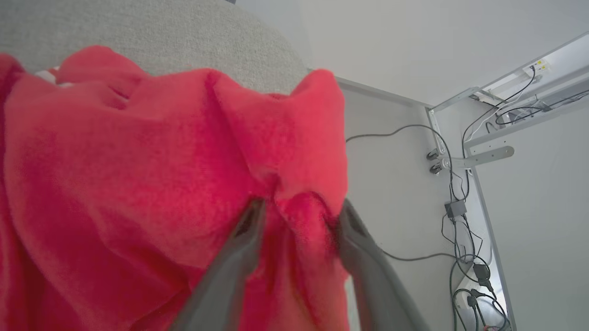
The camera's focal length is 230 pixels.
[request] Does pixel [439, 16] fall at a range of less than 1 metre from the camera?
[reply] yes
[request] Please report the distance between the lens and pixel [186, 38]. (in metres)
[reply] 0.214 metres
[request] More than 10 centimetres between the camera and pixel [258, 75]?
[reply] yes
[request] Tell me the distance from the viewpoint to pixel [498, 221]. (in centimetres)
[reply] 80.5 centimetres
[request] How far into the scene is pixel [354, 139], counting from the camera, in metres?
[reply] 0.718 metres
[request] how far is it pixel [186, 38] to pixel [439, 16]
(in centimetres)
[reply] 59.9 centimetres
